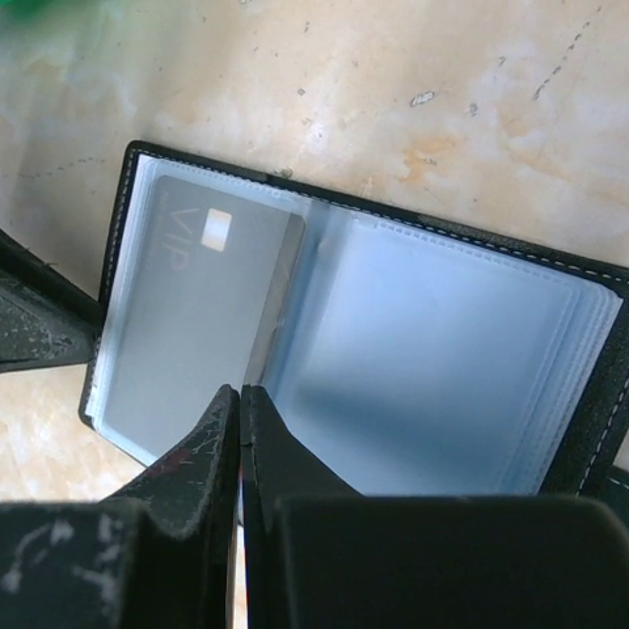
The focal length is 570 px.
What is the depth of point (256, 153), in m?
0.17
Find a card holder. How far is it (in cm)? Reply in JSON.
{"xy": [446, 346], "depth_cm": 13.2}
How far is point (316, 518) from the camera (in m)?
0.03
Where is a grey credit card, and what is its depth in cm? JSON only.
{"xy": [223, 241], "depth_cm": 16.3}
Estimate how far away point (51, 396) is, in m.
0.22
